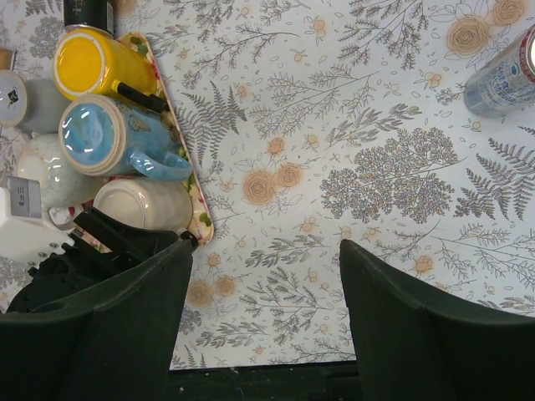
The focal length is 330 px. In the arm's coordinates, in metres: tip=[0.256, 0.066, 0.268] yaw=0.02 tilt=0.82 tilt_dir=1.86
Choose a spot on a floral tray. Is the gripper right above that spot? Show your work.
Floral tray: at (201, 227)
Going straight down, the gripper lands at: (326, 202)
Gap right in the picture ≈ -0.165 m
Gap up in the picture ≈ -0.038 m
Picture right, in the arm's axes = (cos(yaw), sin(yaw)) = (cos(0.02), sin(0.02)) = (1.000, 0.020)
Picture up, in the arm's axes = (-sin(yaw), cos(yaw)) = (-0.020, 1.000)
Move = gap right × picture right + gap up × picture up = -0.165 × (1.000, 0.020) + (-0.038) × (-0.020, 1.000) = (-0.164, -0.041) m
Goal = tip + move = (0.256, 0.066) + (-0.164, -0.041) = (0.092, 0.025) m
Length of the move = √((-0.164)² + (-0.041)²) = 0.169 m
Lined up (within 0.02 m)? 0.169 ≥ 0.02, so no
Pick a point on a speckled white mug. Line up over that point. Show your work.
Speckled white mug: at (65, 188)
Going straight down, the gripper lands at: (326, 202)
Gap right in the picture ≈ -0.308 m
Gap up in the picture ≈ 0.015 m
Picture right, in the arm's axes = (cos(yaw), sin(yaw)) = (cos(0.02), sin(0.02)) = (1.000, 0.020)
Picture up, in the arm's axes = (-sin(yaw), cos(yaw)) = (-0.020, 1.000)
Move = gap right × picture right + gap up × picture up = -0.308 × (1.000, 0.020) + 0.015 × (-0.020, 1.000) = (-0.308, 0.009) m
Goal = tip + move = (0.256, 0.066) + (-0.308, 0.009) = (-0.052, 0.075) m
Length of the move = √((-0.308)² + 0.009²) = 0.308 m
Lined up already (within 0.02 m)? 0.308 ≥ 0.02, so no
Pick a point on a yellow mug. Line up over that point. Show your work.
Yellow mug: at (94, 63)
Going straight down, the gripper lands at: (326, 202)
Gap right in the picture ≈ -0.248 m
Gap up in the picture ≈ 0.156 m
Picture right, in the arm's axes = (cos(yaw), sin(yaw)) = (cos(0.02), sin(0.02)) = (1.000, 0.020)
Picture up, in the arm's axes = (-sin(yaw), cos(yaw)) = (-0.020, 1.000)
Move = gap right × picture right + gap up × picture up = -0.248 × (1.000, 0.020) + 0.156 × (-0.020, 1.000) = (-0.251, 0.151) m
Goal = tip + move = (0.256, 0.066) + (-0.251, 0.151) = (0.005, 0.217) m
Length of the move = √((-0.251)² + 0.151²) = 0.293 m
Lined up already (within 0.02 m)? 0.293 ≥ 0.02, so no
